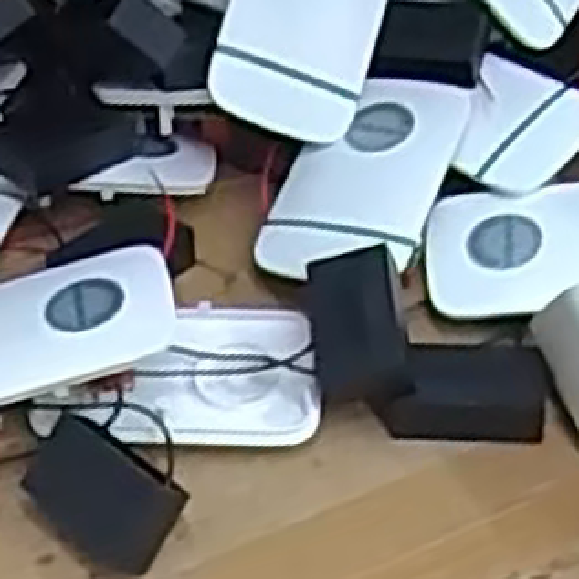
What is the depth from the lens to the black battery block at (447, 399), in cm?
45.2
